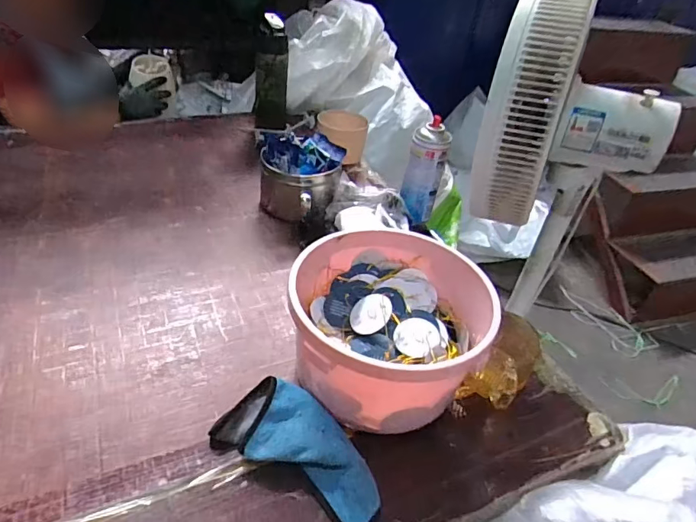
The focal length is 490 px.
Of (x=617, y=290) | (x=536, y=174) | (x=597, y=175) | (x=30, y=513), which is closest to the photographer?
(x=30, y=513)

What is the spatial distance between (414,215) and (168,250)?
411mm

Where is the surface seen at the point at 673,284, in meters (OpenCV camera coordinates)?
(1.250, 0.089, 1.885)

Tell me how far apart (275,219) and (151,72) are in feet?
2.904

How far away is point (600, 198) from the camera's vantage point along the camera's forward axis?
2137 millimetres

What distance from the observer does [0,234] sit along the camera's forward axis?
73.4cm

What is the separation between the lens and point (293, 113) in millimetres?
1192

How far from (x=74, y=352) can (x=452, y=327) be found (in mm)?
452

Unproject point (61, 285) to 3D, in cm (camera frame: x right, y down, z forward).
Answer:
(-38.7, 3.4, 66.3)

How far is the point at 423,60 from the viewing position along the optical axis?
6.515 feet

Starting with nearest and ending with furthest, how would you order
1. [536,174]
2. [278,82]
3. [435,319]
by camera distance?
[435,319] → [536,174] → [278,82]

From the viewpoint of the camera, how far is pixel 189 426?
1.713 ft

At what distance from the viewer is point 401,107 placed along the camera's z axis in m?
1.240

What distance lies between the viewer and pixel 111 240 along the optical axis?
75.1 cm

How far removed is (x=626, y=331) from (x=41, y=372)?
200.9cm

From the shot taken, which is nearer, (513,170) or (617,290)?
(513,170)

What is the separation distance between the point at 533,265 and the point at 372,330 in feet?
1.688

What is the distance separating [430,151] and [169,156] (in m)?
0.525

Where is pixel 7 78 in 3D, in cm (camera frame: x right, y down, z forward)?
(-81.5, -43.7, 117.5)

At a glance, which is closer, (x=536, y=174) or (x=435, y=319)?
(x=435, y=319)

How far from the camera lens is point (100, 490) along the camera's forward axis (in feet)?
1.510

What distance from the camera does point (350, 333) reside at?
0.581 m

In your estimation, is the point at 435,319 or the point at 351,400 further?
the point at 435,319
